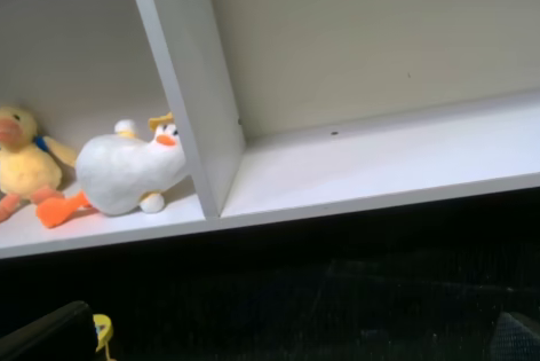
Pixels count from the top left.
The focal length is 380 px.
Operator: how far do the fingers have to go forward to get to the yellow duck located at x=18, y=159
Answer in a sentence.
Robot: Only counting the approach direction, the yellow duck located at x=18, y=159 is forward of the fingertip plane by 32.1 centimeters.
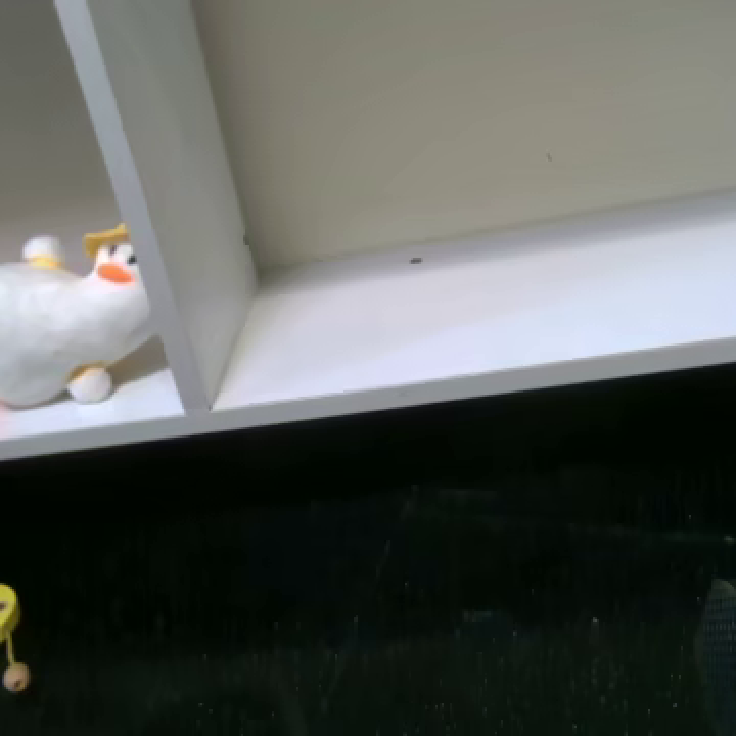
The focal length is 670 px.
Operator: how far do the fingers have to go forward to get to the white duck plush
Answer in a sentence.
Robot: Only counting the approach direction, the white duck plush is forward of the fingertip plane by 23.8 centimeters.
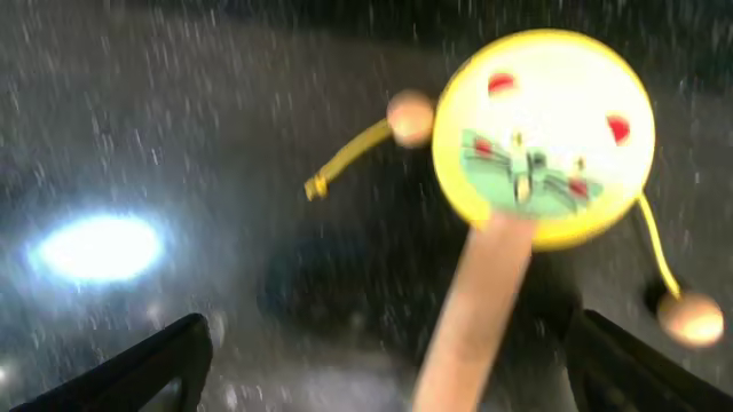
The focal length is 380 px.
Operator: how far do the fingers have to go forward to get to the little drum toy
Answer in a sentence.
Robot: Only counting the approach direction, the little drum toy is forward of the fingertip plane by 1.3 centimeters.
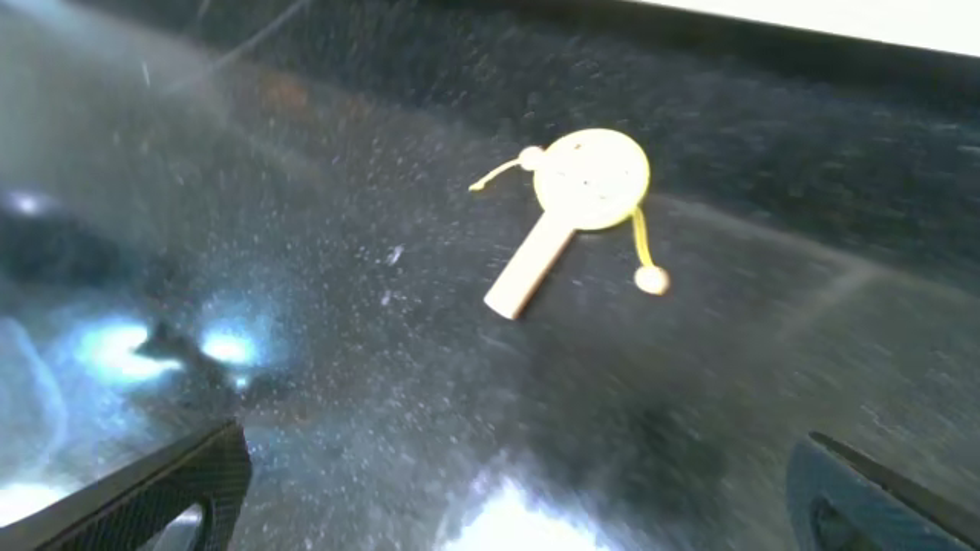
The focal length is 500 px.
Operator: how far do the fingers have to go forward to get to the yellow rattle drum located at x=574, y=207
Answer in a sentence.
Robot: Only counting the approach direction, the yellow rattle drum located at x=574, y=207 is forward of the fingertip plane by 15.0 centimeters.
